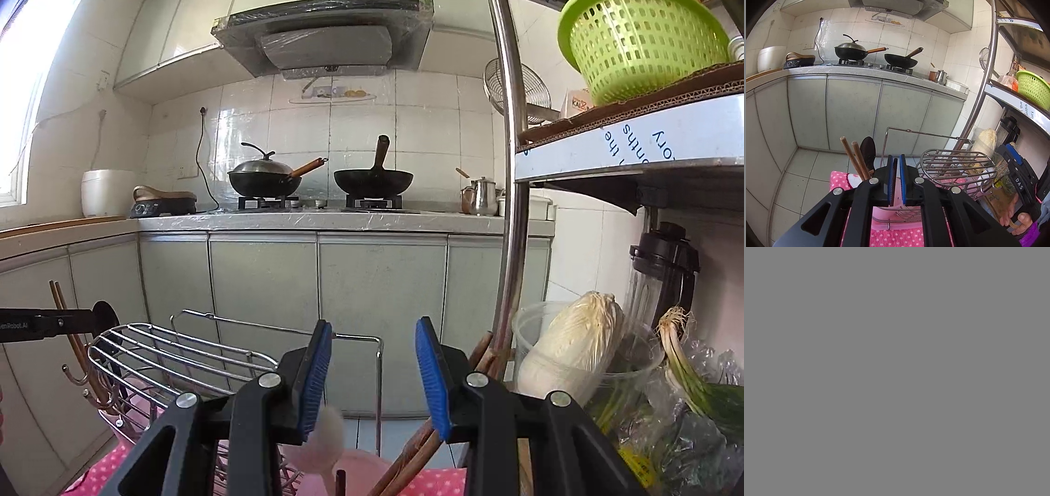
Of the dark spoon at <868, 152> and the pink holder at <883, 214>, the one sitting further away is the pink holder.
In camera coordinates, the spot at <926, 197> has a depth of 61 millimetres.
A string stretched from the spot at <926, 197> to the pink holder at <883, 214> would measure 179 millimetres.
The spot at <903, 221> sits 219 millimetres from the camera.
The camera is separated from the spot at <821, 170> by 789 millimetres.
